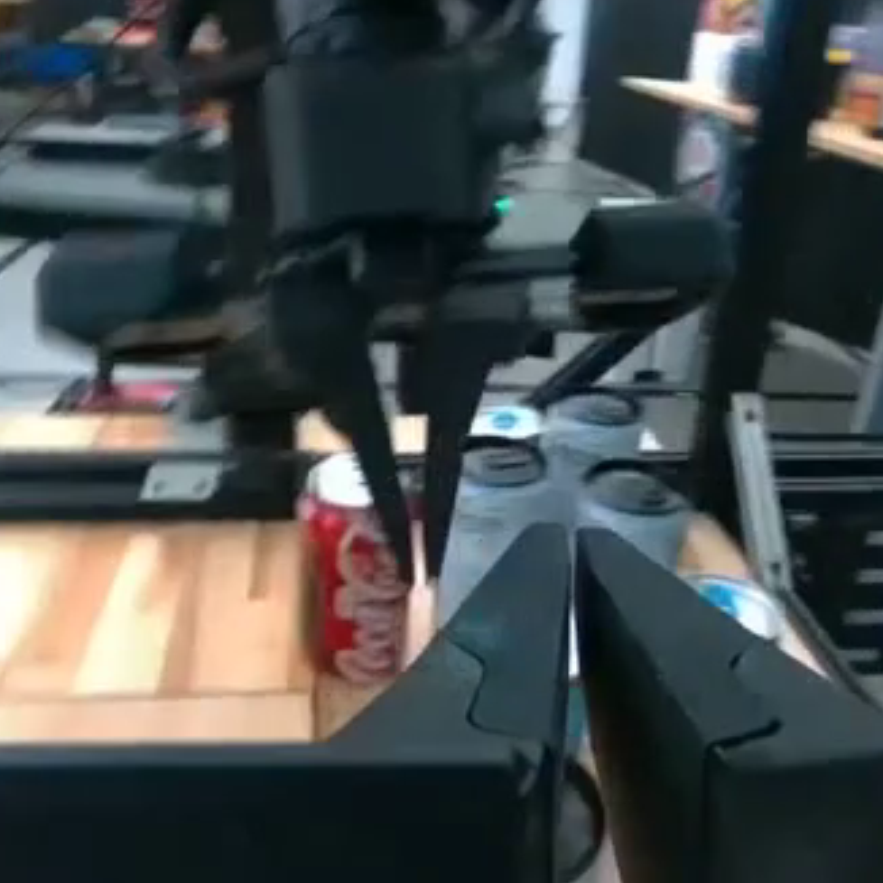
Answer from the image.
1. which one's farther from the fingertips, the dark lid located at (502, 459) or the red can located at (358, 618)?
red can
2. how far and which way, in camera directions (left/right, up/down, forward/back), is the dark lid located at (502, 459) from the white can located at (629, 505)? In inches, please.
left: 2.4; up: 0.8; forward: 1.3
